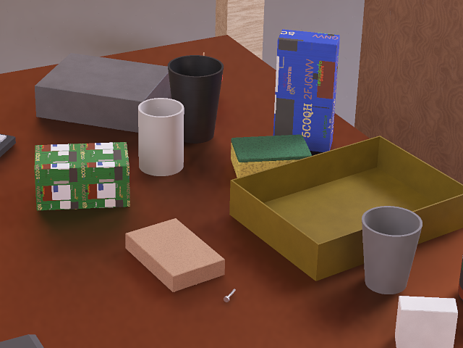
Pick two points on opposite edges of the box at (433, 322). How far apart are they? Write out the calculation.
True size ≈ 6.6 cm
Endpoints: (396, 321), (455, 324)
Apparent size = √((455 − 396)² + (324 − 321)²) = 59 px
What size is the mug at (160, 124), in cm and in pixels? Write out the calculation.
True size ≈ 11.3 cm
Endpoints: (160, 98), (160, 175)
Apparent size = 175 − 98 = 77 px
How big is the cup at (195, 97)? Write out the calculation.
True size ≈ 13.4 cm
Endpoints: (195, 55), (195, 143)
Apparent size = 143 − 55 = 88 px
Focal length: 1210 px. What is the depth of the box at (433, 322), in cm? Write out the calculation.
Distance from the camera = focal length × true size / apparent size = 1210 × 6.6 / 59 = 135.4 cm
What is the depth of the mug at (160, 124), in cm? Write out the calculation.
Distance from the camera = focal length × true size / apparent size = 1210 × 11.3 / 77 = 177.6 cm
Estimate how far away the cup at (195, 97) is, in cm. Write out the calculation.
Distance from the camera = focal length × true size / apparent size = 1210 × 13.4 / 88 = 184.2 cm
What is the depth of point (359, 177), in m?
1.731
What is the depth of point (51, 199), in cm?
162.5
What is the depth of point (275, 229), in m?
1.544
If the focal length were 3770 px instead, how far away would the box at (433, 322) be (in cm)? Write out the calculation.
Distance from the camera = focal length × true size / apparent size = 3770 × 6.6 / 59 = 421.7 cm
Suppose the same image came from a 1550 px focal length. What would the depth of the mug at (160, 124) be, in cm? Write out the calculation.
Distance from the camera = focal length × true size / apparent size = 1550 × 11.3 / 77 = 227.5 cm
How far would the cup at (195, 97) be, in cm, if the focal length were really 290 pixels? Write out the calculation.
Distance from the camera = focal length × true size / apparent size = 290 × 13.4 / 88 = 44.2 cm
